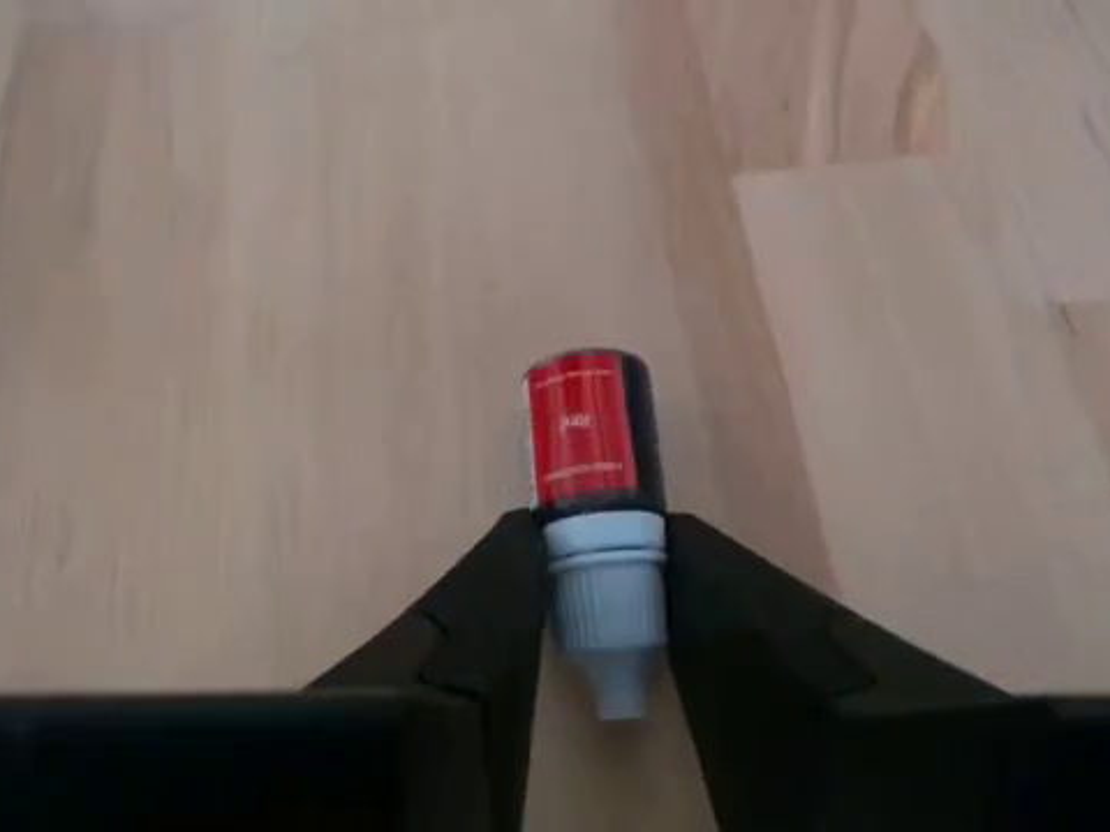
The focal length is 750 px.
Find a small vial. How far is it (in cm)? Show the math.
Pixel: (588, 389)
Edge pixels: (584, 349), (621, 719)
Apparent span = √((621 - 584)² + (719 - 349)²) = 372 px
Actual span ≈ 4.6 cm
Depth = focal length · actual span / apparent span = 750 · 4.6 / 372 = 9.3 cm
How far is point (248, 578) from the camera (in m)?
0.111
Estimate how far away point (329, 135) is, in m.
0.139
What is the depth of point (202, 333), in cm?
12.6
